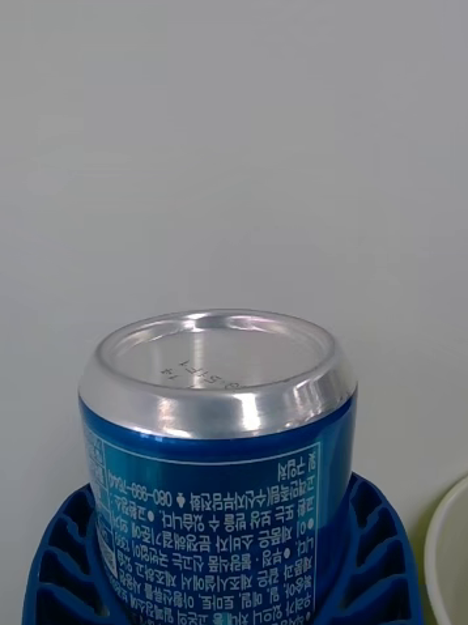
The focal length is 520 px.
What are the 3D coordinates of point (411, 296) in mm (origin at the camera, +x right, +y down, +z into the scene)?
(94, -9, 274)

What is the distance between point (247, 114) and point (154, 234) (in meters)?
0.06

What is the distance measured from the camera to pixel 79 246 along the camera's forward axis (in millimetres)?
200

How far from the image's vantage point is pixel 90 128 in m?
0.19

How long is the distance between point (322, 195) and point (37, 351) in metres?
0.14

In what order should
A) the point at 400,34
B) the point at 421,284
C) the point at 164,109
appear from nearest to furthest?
the point at 164,109 → the point at 400,34 → the point at 421,284

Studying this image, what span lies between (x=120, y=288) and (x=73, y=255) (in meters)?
0.02

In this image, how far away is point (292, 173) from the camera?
22.4 centimetres

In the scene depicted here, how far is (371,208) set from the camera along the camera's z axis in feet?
0.82

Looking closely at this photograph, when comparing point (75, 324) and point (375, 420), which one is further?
point (375, 420)

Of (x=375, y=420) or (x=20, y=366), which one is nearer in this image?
(x=20, y=366)

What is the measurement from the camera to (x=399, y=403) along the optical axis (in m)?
0.29

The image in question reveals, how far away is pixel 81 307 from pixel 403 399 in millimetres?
185

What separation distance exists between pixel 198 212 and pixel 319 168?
61mm

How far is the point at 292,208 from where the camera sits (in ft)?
0.75

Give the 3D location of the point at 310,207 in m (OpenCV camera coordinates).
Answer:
(0.034, -0.047, 0.232)

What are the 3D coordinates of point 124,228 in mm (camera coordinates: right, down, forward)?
(-43, -33, 204)

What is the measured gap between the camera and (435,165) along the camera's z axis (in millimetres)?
259

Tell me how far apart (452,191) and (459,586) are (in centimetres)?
24.5

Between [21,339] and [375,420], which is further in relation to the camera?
[375,420]

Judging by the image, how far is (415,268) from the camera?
0.888ft

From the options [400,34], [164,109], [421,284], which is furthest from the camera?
[421,284]

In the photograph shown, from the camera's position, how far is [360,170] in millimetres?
241
